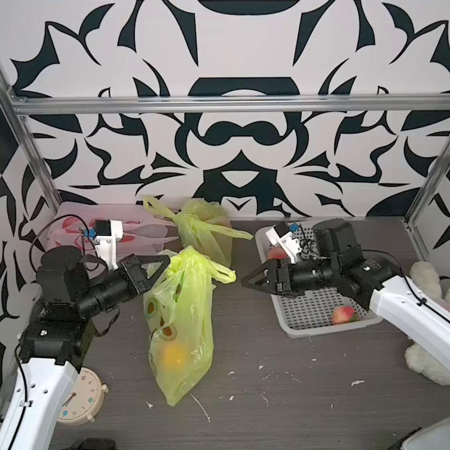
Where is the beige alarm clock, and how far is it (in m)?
(87, 394), 0.840 m
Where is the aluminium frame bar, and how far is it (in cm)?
(295, 103), 94.3 cm
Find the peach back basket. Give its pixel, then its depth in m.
(341, 314), 0.930 m
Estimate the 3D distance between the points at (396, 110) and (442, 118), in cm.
14.5
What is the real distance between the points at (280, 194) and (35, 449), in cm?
97.8
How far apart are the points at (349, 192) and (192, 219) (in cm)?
53.7
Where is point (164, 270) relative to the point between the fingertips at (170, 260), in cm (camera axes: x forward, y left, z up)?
-1.3, 0.9, -1.9
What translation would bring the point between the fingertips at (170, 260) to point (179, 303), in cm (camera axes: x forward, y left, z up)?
0.2, -1.5, -8.0
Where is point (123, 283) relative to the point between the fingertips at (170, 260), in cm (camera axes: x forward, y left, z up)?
-7.7, 6.6, -3.7
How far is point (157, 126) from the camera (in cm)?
101.2
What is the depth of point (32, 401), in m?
0.447
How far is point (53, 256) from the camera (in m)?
0.527
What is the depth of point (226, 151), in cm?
108.0
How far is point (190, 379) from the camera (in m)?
0.728
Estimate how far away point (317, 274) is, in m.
0.663
